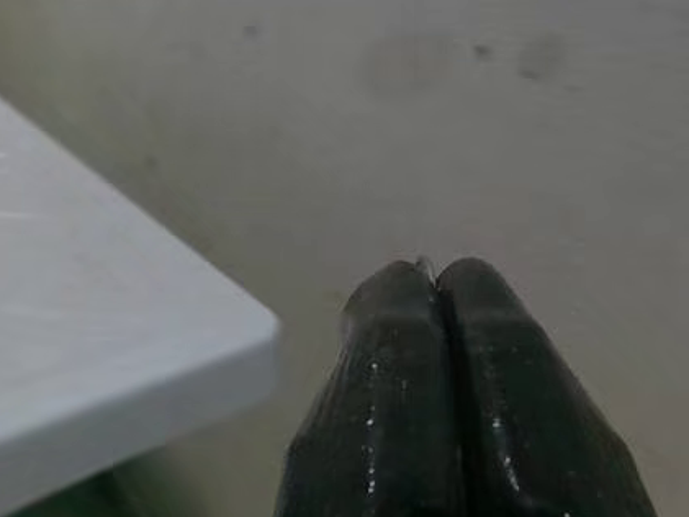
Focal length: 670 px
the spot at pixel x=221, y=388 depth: 0.344 m.
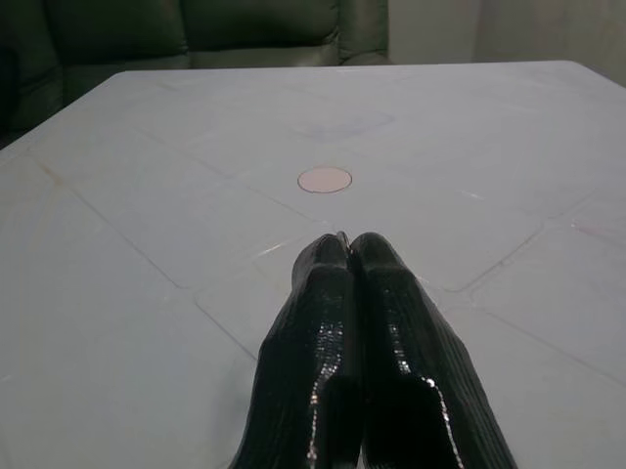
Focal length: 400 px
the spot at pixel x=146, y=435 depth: 0.179 m.
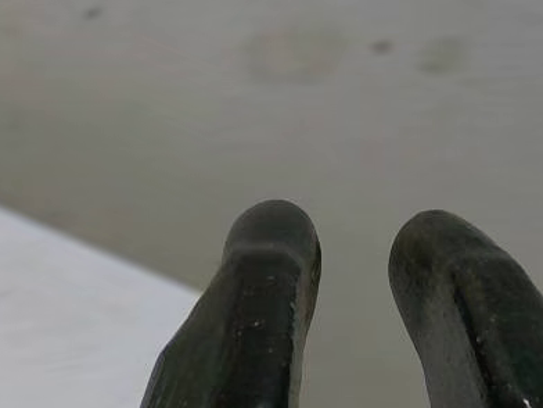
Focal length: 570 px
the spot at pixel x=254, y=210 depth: 0.097 m.
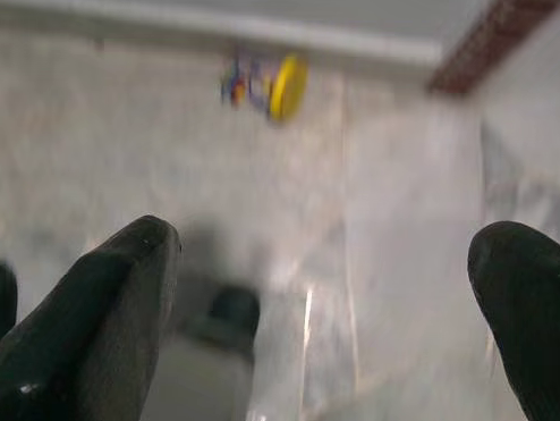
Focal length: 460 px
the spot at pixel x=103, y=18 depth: 0.624 m.
